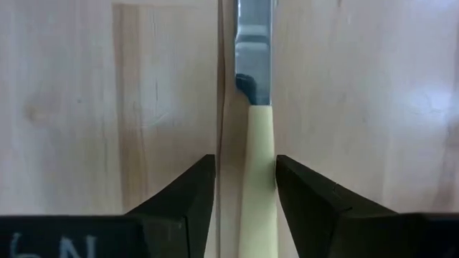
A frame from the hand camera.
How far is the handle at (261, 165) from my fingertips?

The handle at (261, 165) sits 5 millimetres from the gripper's fingertips.

